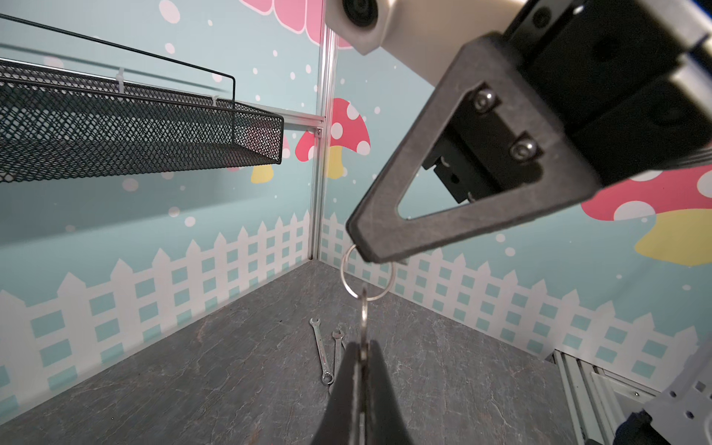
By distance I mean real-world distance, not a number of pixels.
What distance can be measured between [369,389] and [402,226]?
0.045 m

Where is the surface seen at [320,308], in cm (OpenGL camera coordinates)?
(-10.2, -22.1, -62.8)

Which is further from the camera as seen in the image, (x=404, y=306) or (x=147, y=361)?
(x=404, y=306)

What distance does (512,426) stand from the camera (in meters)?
0.413

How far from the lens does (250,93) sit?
581 millimetres

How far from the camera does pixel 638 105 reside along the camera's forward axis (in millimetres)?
69

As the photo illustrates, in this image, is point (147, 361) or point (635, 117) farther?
point (147, 361)

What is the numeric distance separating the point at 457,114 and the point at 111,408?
571mm

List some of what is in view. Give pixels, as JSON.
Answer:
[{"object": "key", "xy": [363, 315]}]

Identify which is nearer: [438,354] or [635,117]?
[635,117]

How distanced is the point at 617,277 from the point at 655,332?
0.392 feet

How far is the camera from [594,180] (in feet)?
0.263

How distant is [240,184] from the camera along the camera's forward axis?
613mm

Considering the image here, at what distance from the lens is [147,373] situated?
1.373 ft

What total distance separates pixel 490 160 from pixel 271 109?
62.2cm

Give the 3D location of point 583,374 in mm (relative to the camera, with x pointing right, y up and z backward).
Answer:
(484, -326, -539)

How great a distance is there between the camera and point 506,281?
0.615m

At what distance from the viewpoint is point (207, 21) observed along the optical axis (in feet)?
1.567
